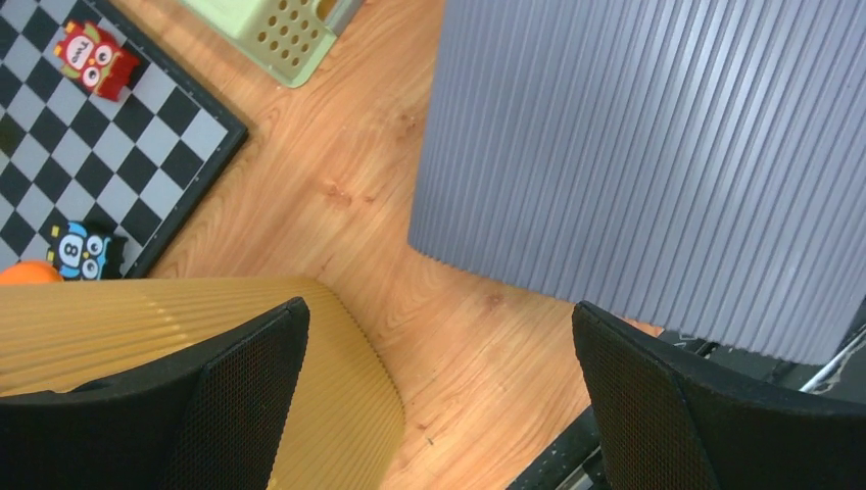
| the grey strip near [641, 173] left-right relation to gripper | right |
| end effector approach distance the grey strip near [641, 173] (inches) | 1.7 |
